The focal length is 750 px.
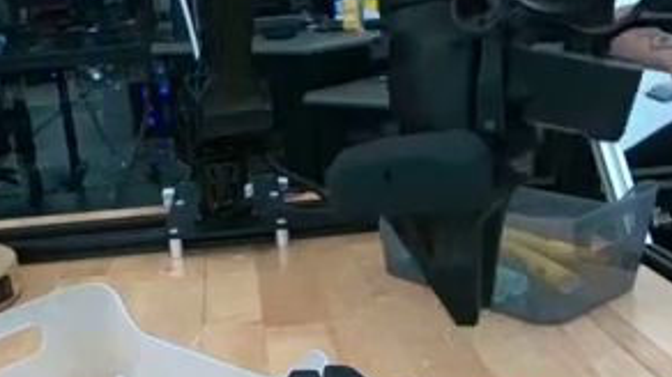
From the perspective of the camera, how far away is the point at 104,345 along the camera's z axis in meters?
0.439

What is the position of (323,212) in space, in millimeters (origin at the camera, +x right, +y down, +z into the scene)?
(-15, 27, 776)

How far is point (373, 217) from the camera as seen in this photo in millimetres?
324

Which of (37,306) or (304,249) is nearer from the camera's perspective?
(37,306)

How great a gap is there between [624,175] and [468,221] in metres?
0.421

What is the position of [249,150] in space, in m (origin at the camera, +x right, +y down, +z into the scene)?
(-0.086, -0.036, 0.734)

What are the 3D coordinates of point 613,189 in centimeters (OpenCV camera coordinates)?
(25.5, 0.4, 72.7)

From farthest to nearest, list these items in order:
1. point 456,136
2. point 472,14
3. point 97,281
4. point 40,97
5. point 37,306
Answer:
point 40,97
point 97,281
point 37,306
point 472,14
point 456,136

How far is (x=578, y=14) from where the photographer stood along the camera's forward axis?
1.117 feet

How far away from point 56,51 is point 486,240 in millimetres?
3216

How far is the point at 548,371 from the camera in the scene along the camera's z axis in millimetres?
491

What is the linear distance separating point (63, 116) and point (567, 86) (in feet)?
10.466

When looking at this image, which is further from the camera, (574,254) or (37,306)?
(574,254)

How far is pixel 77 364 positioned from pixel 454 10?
0.957 ft

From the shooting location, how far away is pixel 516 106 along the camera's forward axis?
0.366 metres

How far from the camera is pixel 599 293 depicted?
1.890 ft

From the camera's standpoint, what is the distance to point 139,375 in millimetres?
431

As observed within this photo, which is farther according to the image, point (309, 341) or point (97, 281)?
point (97, 281)

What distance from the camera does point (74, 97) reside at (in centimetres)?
327.4

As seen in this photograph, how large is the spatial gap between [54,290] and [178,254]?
0.421 ft

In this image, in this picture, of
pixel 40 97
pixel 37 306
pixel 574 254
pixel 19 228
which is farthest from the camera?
pixel 40 97

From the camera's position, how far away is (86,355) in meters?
0.436

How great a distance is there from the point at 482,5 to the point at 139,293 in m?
0.413
